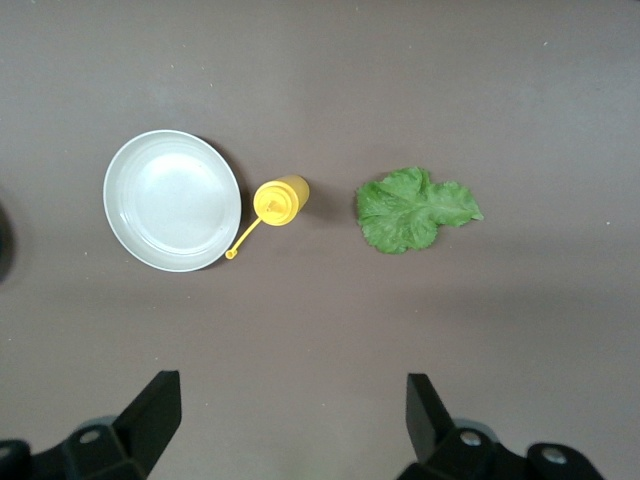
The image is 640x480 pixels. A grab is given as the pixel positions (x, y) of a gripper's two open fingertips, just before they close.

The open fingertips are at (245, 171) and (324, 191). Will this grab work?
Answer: No

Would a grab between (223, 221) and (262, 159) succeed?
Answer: No

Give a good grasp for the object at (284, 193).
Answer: [[255, 242], [294, 178]]

